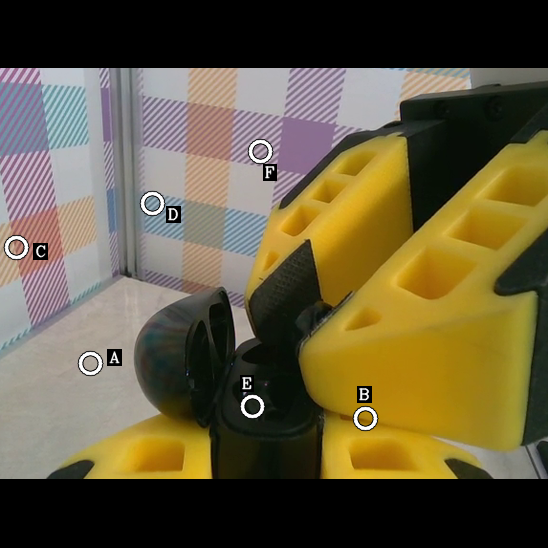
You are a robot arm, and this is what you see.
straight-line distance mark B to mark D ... 0.758 m
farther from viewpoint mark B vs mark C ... Mark C
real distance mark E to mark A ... 0.522 m
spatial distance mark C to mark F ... 0.415 m
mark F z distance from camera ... 0.667 m
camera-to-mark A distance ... 0.519 m
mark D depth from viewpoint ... 0.761 m
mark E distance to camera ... 0.074 m
